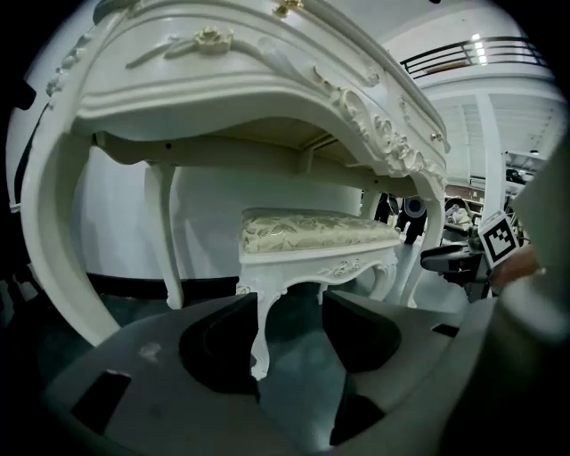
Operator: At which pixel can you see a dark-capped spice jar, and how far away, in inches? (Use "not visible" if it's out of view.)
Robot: not visible
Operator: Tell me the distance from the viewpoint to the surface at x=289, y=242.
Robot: About 6.6 in.
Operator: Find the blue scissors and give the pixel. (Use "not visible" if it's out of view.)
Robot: not visible
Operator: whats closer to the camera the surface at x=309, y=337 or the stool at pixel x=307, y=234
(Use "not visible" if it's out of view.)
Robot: The stool at pixel x=307, y=234.
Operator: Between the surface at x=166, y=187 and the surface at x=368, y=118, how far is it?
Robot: About 19.9 in.
